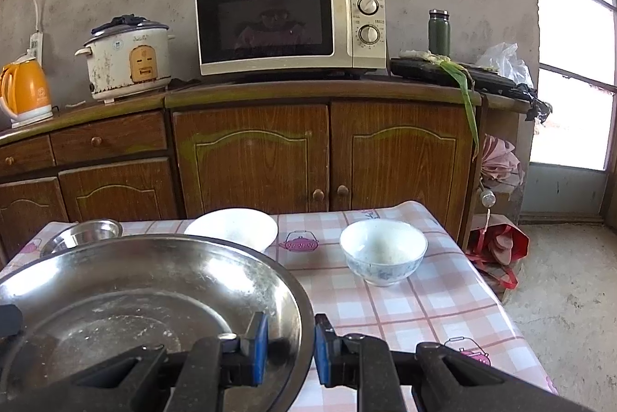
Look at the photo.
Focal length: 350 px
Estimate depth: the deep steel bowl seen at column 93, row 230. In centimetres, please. 59.5
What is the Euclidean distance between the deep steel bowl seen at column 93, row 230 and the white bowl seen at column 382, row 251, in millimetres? 533
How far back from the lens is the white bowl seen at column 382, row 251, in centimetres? 53.7
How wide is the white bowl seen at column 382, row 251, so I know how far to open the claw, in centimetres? 11.8
